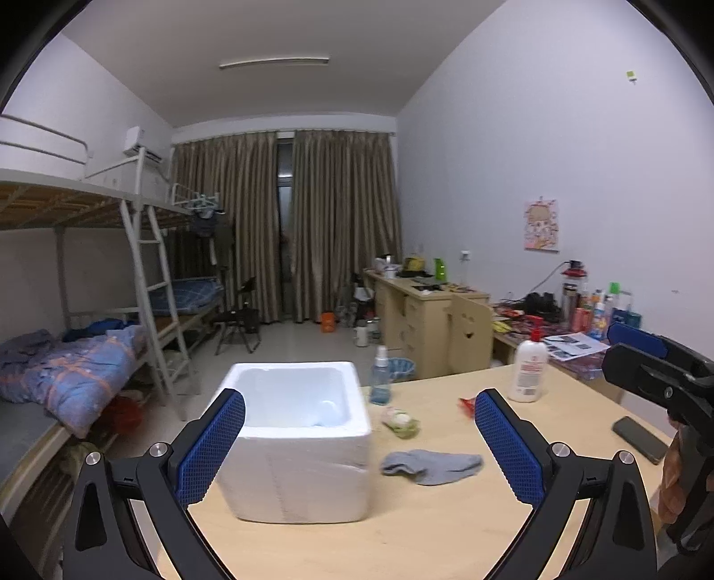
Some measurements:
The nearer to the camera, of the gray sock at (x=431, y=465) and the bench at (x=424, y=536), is the bench.
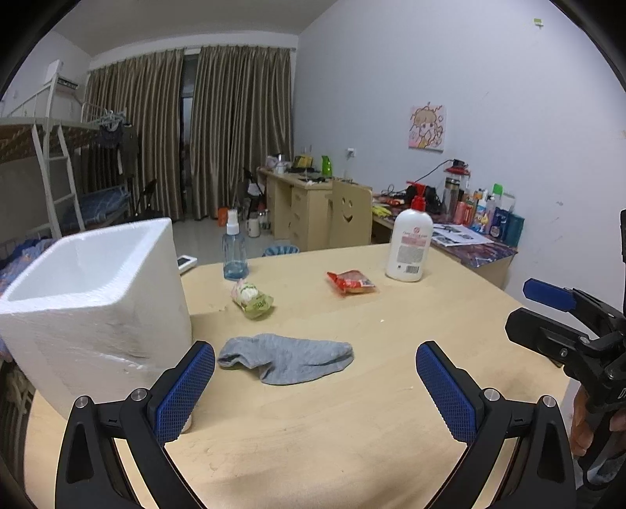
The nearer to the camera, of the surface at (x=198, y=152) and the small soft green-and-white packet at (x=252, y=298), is the small soft green-and-white packet at (x=252, y=298).
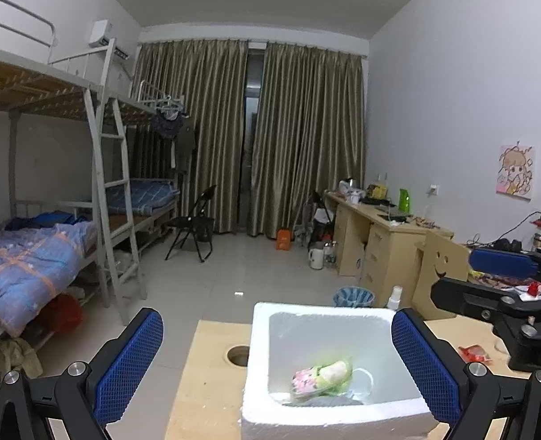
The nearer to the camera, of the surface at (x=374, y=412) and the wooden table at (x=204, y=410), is the surface at (x=374, y=412).
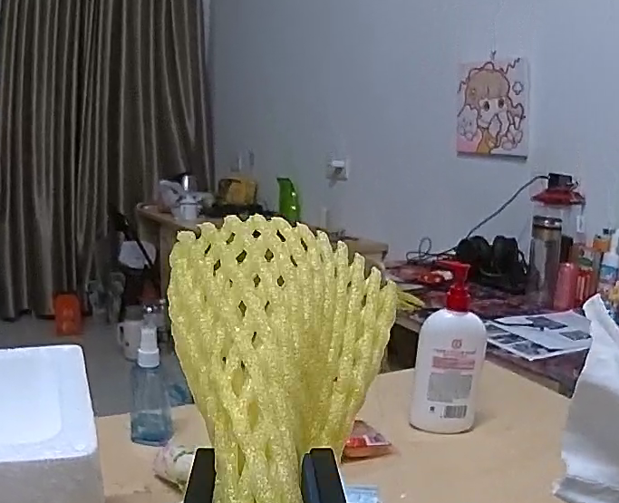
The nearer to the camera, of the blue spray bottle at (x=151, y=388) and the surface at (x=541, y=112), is the blue spray bottle at (x=151, y=388).
